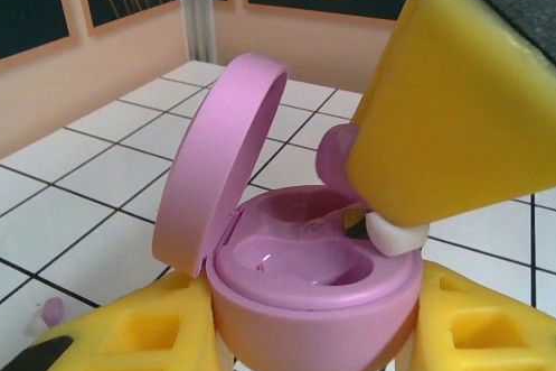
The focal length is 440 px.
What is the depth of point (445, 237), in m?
0.435
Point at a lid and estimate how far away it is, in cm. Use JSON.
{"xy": [220, 146], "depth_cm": 6.4}
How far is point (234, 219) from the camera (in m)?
0.091
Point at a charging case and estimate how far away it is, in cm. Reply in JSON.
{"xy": [316, 308], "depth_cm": 6.5}
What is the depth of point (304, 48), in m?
0.802
